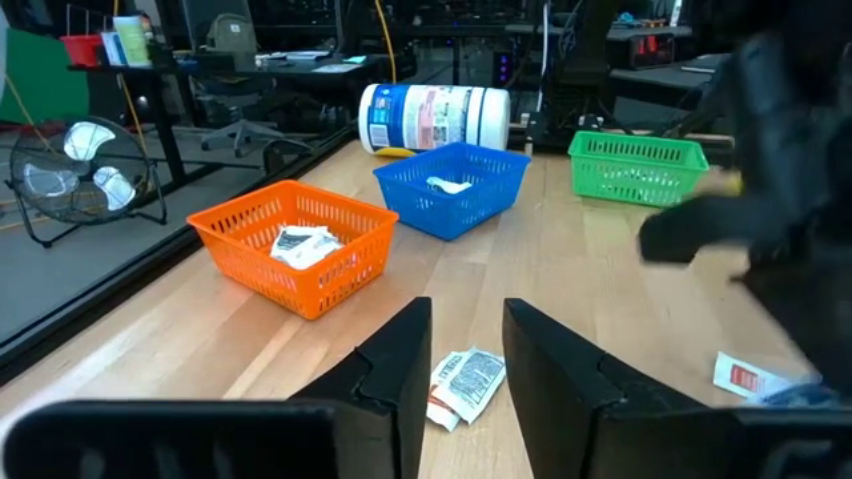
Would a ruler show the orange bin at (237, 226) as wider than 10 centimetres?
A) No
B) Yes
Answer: B
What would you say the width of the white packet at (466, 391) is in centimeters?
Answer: 3.1 centimetres
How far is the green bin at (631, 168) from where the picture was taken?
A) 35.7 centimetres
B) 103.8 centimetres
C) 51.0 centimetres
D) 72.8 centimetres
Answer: C
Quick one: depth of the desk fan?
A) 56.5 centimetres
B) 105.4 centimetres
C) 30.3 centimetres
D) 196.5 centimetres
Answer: D
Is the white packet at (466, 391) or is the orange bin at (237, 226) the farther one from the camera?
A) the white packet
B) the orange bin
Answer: B
